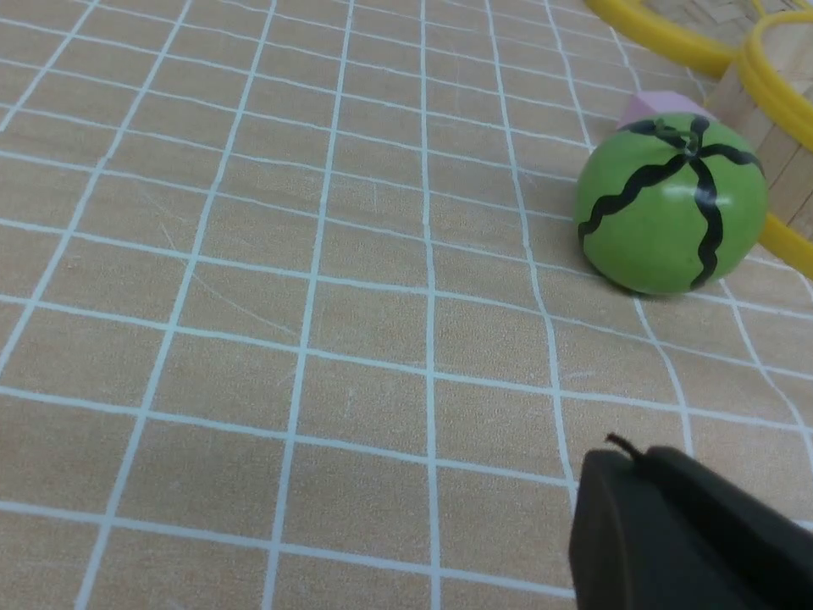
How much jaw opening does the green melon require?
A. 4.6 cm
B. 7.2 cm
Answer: B.
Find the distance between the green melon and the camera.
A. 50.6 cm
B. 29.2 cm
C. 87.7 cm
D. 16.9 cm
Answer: B.
